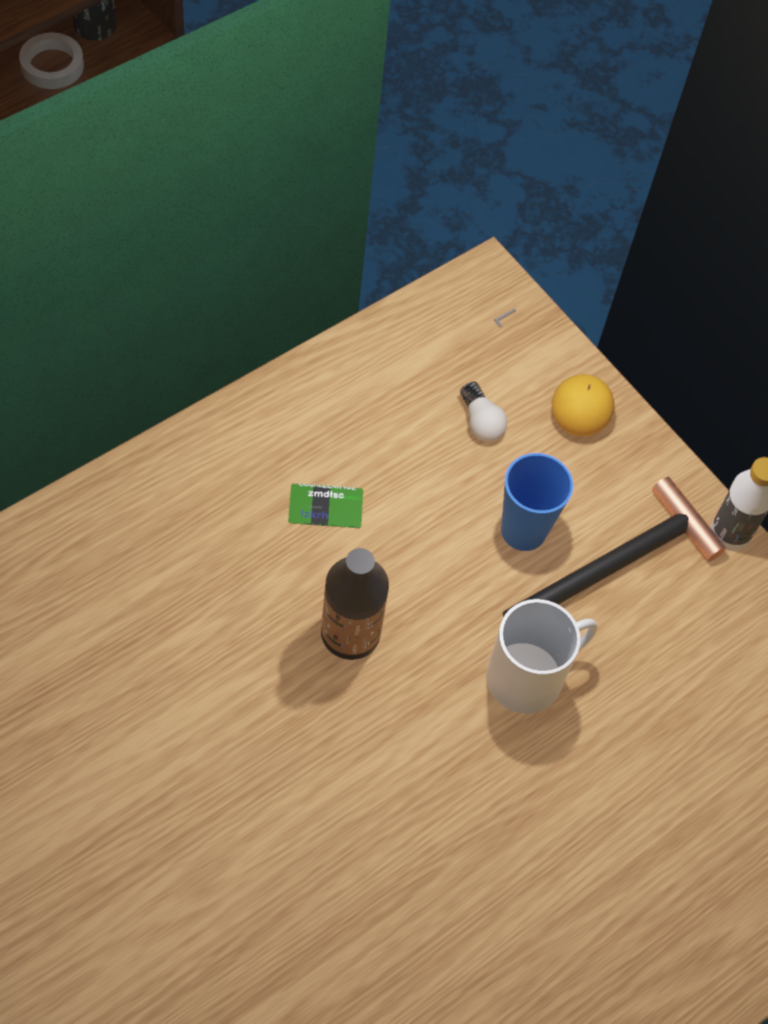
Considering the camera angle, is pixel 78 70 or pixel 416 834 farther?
pixel 78 70

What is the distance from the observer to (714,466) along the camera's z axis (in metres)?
2.565

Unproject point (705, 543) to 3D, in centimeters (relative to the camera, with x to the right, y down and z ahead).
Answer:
(37.6, 3.7, 188.4)

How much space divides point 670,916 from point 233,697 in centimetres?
52.2

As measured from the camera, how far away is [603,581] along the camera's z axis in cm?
187.6

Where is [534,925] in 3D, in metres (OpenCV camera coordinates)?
(0.156, 0.430, 1.676)

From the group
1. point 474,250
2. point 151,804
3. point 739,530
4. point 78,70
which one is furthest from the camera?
point 78,70

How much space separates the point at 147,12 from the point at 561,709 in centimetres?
161.6

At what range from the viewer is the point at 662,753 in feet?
5.836

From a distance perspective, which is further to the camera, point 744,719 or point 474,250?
point 474,250

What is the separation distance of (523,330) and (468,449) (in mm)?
194

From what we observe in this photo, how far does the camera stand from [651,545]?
1.879 meters

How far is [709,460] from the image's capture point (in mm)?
2568

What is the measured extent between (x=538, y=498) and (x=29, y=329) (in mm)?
714

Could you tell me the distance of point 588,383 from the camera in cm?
192.5

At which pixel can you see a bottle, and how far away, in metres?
[354,605], 1.692 metres

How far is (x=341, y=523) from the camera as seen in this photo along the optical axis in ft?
6.189

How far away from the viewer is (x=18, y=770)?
171.5 centimetres
